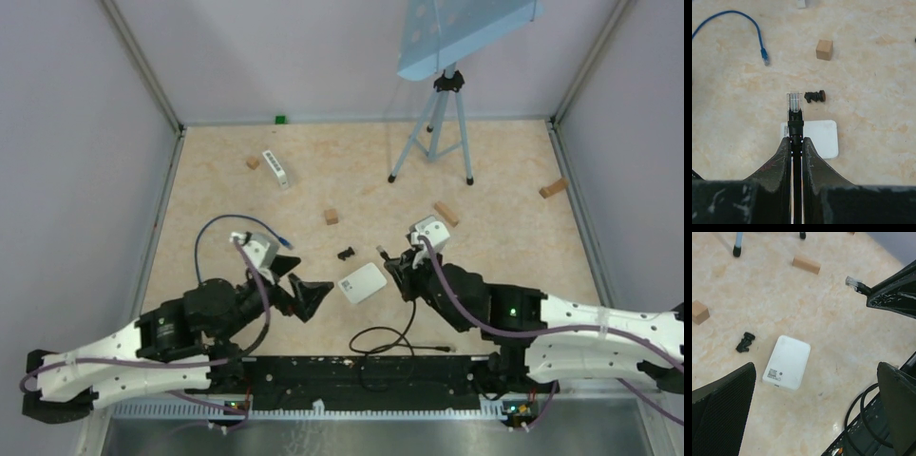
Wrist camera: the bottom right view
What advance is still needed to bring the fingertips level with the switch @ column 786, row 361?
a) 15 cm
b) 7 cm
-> a
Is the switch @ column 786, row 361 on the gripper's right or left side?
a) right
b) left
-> b
